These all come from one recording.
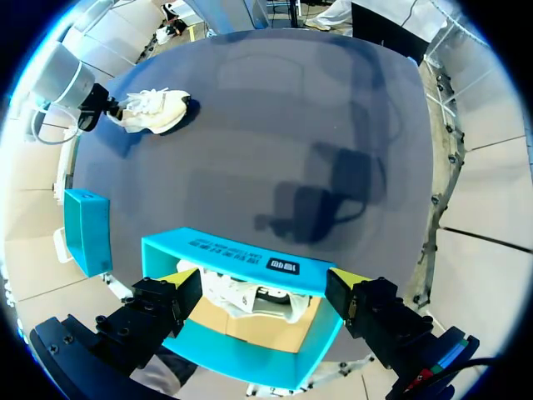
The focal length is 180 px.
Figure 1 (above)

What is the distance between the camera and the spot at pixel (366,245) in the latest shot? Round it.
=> 33 cm
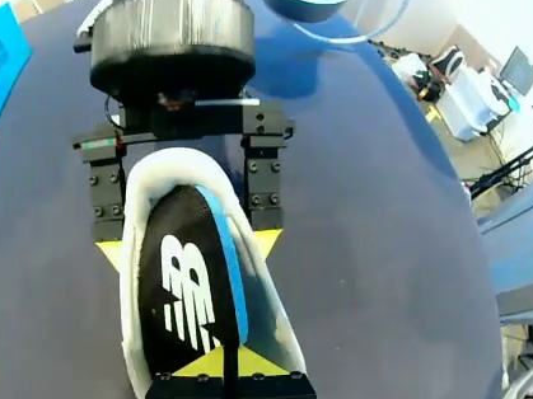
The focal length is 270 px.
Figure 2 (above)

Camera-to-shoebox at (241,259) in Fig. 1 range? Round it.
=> 29 cm
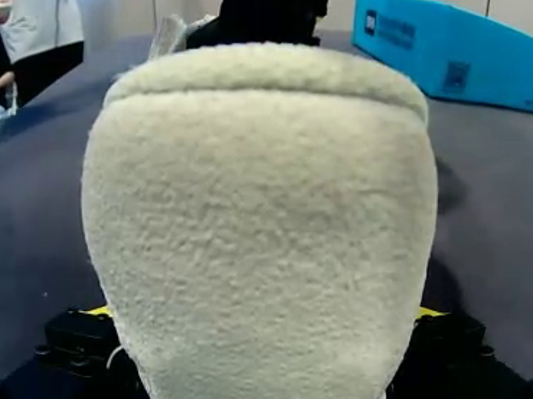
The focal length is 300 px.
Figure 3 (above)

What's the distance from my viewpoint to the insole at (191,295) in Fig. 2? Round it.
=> 10 cm
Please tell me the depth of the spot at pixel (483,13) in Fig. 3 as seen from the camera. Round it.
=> 128 cm
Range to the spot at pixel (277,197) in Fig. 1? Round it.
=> 36 cm
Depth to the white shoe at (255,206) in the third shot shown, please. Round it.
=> 5 cm
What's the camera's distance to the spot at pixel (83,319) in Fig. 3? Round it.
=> 7 cm
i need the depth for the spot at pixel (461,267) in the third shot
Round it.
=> 15 cm
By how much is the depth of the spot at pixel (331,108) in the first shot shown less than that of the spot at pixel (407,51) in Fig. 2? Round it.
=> 176 cm
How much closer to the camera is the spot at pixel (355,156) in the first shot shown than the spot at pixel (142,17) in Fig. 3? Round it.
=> 123 cm
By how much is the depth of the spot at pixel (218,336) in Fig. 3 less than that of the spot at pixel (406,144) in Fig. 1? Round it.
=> 25 cm
